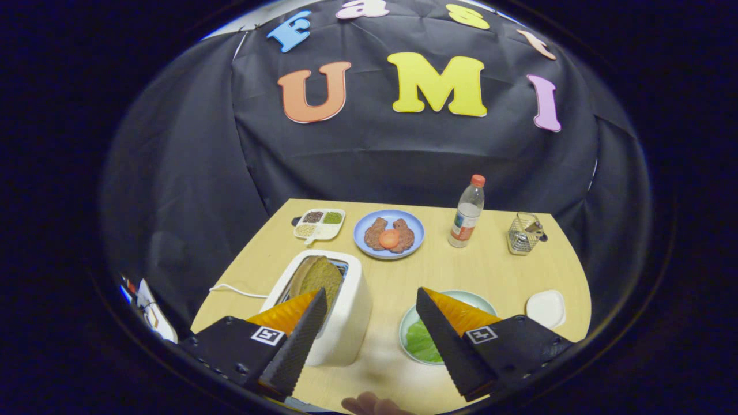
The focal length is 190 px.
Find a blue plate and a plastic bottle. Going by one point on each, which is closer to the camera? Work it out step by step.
Blue plate: pixel (390, 215), depth ≈ 60.9 cm
Plastic bottle: pixel (473, 196), depth ≈ 38.7 cm
Comparison: 38.7 < 60.9
Answer: plastic bottle
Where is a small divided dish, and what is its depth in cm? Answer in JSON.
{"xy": [313, 229], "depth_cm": 56.1}
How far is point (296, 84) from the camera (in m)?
0.54
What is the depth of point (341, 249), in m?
0.51
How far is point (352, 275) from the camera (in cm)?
25.0
